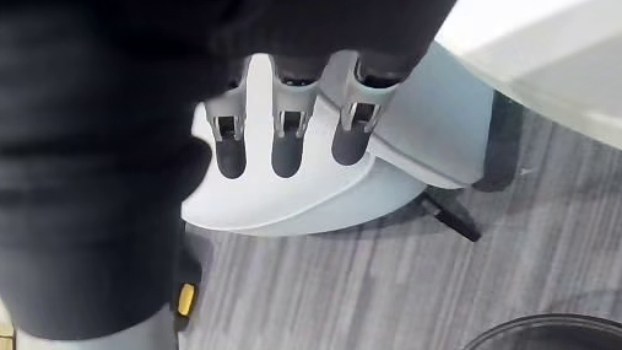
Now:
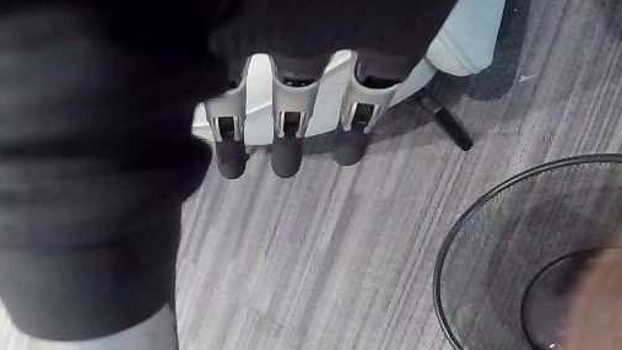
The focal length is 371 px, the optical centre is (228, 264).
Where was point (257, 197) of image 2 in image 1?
[278, 271]
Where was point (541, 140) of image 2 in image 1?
[549, 236]
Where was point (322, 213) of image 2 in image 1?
[341, 293]
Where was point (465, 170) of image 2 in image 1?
[476, 261]
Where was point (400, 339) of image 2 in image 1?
out of view
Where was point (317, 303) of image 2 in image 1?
out of view
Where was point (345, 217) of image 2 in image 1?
[363, 301]
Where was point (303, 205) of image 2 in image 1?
[323, 284]
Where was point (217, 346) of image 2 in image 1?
out of view
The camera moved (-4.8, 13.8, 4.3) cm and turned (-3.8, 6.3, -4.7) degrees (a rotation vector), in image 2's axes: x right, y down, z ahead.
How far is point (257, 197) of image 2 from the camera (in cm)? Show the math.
In image 1: (278, 271)
Lens distortion: small
With the camera's turn undone = (278, 271) rotated by (3.8, -6.3, 4.7) degrees = (237, 249)
Disparity in y = 249 - 197 = 52 px
Pixels from centre = 249 - 264 = -15 px
Depth = (focal length · move down - pixels from centre · move ahead) / disparity = (371 · 13.8 - (-15) · 4.3) / 52 = (5119.8 - (-64.5)) / 52 = 5184.3 / 52 = 99.7 cm
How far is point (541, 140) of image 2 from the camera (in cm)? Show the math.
In image 1: (549, 236)
Lens distortion: small
With the camera's turn undone = (549, 236) rotated by (3.8, -6.3, 4.7) degrees = (487, 237)
Disparity in y = 237 - 140 = 97 px
Pixels from centre = 237 - 264 = -27 px
Depth = (focal length · move down - pixels from centre · move ahead) / disparity = (371 · 13.8 - (-27) · 4.3) / 97 = (5119.8 - (-116.1)) / 97 = 5235.9 / 97 = 54.0 cm
